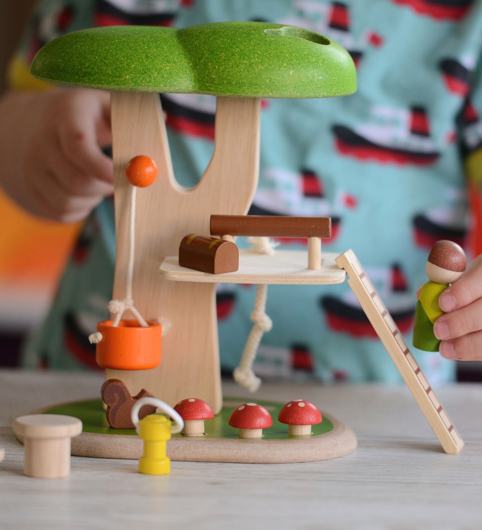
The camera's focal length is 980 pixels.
i need the depth for the wooden platform near (212, 439)
(Unit: cm) Answer in JSON. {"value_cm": 51.4}
How far does the camera sit from the white rope loop near (159, 406)? (Unit: cm) Answer in JSON. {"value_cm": 48.4}
If you stretched a string from the white rope loop near (159, 406) straight to pixel (443, 434), how long would it be? (Unit: cm) Answer in JSON. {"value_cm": 15.8}
Roughly how far is the wooden platform near (212, 439) from the wooden tree house toy near (209, 216) in the actual scene? (Unit: cm) Answer in JSON. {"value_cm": 12.5}
What's the camera depth reading for the orange wooden bucket? (Unit: cm) Answer in JSON. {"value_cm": 52.6}
Estimate the camera's range to pixel (143, 307). (Unit: cm) Answer in JSON. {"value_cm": 55.6}
Distance of the white rope near (128, 300) from the lens? (Unit: cm) Answer in JSON. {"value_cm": 54.9}
the camera and pixel (258, 46) more than 40cm apart? Answer in JSON. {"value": true}
